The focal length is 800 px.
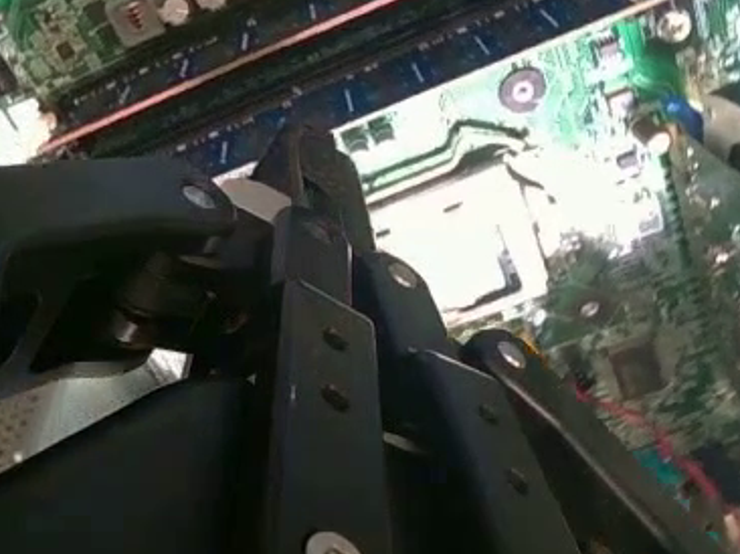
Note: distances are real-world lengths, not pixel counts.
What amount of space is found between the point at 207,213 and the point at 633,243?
0.534 feet

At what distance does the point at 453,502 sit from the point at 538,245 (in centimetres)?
15.5

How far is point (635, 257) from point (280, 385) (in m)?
0.182

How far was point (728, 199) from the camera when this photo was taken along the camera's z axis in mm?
191

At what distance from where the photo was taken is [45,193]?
0.292 feet

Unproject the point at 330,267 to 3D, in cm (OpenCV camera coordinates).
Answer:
(-0.6, -0.1, 10.9)

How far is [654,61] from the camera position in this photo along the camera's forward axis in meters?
0.206

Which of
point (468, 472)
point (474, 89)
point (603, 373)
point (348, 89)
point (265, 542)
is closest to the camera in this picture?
point (265, 542)

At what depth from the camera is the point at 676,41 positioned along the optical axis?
20.2cm

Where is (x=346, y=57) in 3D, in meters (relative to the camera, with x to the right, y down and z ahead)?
(-0.006, -0.053, 0.190)

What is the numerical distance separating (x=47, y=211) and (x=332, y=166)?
0.068 meters

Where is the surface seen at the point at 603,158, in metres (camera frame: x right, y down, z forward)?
(0.062, -0.032, 0.220)

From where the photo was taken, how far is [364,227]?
0.446 ft

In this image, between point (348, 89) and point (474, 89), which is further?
point (474, 89)

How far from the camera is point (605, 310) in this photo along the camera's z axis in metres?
0.250

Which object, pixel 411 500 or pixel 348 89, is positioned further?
pixel 348 89

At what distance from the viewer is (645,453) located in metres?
0.284

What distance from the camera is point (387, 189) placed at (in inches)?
8.44

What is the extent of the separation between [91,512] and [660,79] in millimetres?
187

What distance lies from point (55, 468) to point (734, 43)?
0.647 ft

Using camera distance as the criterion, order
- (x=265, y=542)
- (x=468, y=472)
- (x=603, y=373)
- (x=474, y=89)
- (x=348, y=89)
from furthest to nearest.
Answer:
1. (x=603, y=373)
2. (x=474, y=89)
3. (x=348, y=89)
4. (x=468, y=472)
5. (x=265, y=542)

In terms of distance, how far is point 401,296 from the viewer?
120 millimetres

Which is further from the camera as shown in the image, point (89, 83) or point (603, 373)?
point (603, 373)
